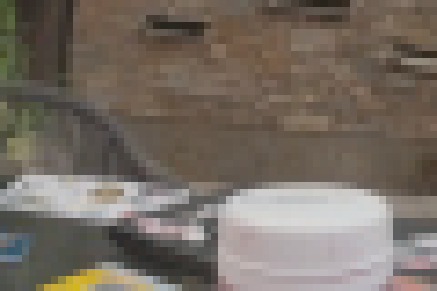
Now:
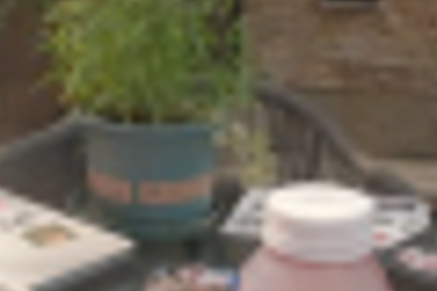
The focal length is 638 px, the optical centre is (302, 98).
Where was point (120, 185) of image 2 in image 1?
out of view
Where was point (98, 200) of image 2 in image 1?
out of view
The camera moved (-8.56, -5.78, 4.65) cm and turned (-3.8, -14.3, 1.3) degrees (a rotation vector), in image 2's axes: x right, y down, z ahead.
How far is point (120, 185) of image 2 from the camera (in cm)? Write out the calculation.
Match in image 1: out of view, so can't triangulate
Depth by eye: about 59.2 cm
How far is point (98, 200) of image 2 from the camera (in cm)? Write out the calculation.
Match in image 1: out of view, so can't triangulate
Depth by eye: about 61.0 cm
